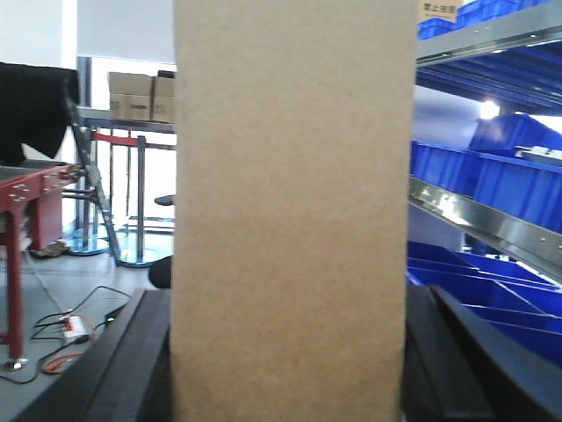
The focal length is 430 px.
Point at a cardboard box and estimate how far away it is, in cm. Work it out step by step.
Pixel: (294, 221)
Endpoints: (176, 209), (407, 212)
Apparent size = √((407 − 176)² + (212 − 209)²) = 231 px
Actual size ≈ 4.7 cm
Depth = focal length × actual size ÷ apparent size = 430 × 4.7 ÷ 231 = 8.7 cm
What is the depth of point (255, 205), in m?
0.085
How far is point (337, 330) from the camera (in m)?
0.086
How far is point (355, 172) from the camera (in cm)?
8.5
